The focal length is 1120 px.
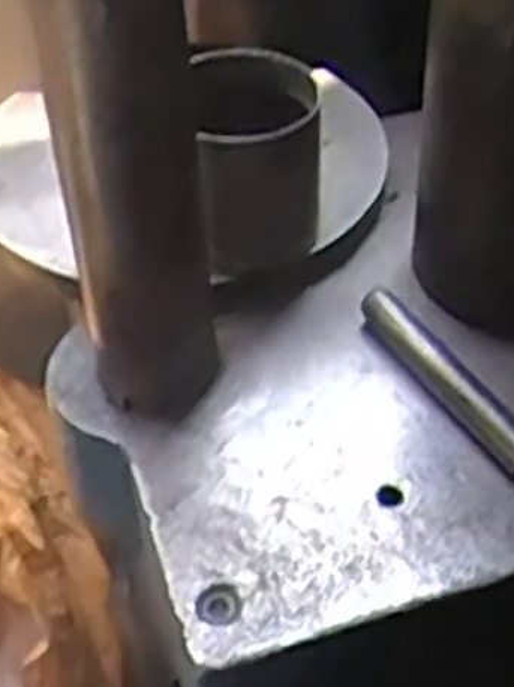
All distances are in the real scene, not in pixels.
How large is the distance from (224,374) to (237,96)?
172 mm

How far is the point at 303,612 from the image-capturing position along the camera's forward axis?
1.654 ft

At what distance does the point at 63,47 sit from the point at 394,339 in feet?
0.800

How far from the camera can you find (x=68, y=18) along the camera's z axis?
446 mm

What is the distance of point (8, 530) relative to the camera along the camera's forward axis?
0.749 meters

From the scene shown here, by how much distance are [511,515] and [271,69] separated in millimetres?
282

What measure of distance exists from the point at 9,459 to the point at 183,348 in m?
0.305

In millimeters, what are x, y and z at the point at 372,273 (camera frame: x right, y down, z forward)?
(69, -41, 665)

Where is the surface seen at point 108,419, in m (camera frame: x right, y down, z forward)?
(-0.076, 0.040, 0.589)

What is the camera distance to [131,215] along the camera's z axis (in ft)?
1.707

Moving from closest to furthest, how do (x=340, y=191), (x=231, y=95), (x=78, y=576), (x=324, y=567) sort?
(x=324, y=567)
(x=231, y=95)
(x=340, y=191)
(x=78, y=576)

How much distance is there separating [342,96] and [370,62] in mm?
83

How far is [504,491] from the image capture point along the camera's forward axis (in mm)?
543

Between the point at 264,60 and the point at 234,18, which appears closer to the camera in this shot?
the point at 264,60

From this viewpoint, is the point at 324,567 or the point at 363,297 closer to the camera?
the point at 324,567

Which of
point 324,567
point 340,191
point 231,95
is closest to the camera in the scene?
point 324,567

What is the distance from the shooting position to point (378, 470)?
55.6 cm

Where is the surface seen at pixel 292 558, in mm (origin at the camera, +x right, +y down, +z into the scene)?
(17, 101, 524)

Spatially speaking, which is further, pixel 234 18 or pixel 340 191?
pixel 234 18

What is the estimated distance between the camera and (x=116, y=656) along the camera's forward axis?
2.879 ft

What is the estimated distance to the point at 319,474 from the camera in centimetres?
55.5

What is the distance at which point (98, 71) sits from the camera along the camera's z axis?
46.2 cm

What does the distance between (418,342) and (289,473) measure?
0.105 meters
